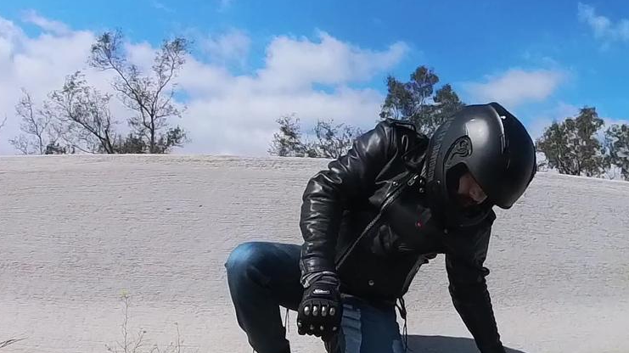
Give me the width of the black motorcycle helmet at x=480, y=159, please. 30cm.
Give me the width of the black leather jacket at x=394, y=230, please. 48cm.
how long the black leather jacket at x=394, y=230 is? 73cm.
